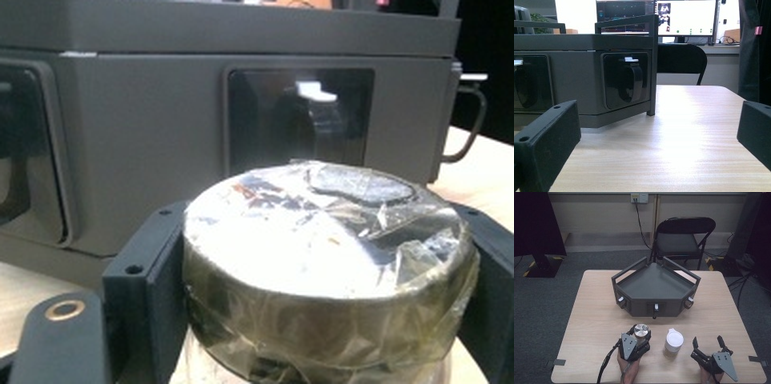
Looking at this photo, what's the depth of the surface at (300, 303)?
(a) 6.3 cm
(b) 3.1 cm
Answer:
(a)
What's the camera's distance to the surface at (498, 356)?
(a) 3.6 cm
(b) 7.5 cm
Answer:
(b)
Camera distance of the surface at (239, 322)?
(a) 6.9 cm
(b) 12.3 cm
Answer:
(a)
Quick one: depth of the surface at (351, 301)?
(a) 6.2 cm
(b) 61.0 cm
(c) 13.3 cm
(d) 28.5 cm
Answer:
(a)
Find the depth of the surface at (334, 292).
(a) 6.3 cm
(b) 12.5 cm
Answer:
(a)
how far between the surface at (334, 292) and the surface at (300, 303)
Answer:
0.6 cm.
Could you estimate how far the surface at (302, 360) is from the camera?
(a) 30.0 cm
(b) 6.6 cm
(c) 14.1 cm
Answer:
(b)
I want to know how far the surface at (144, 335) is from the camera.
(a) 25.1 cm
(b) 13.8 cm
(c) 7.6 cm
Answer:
(c)
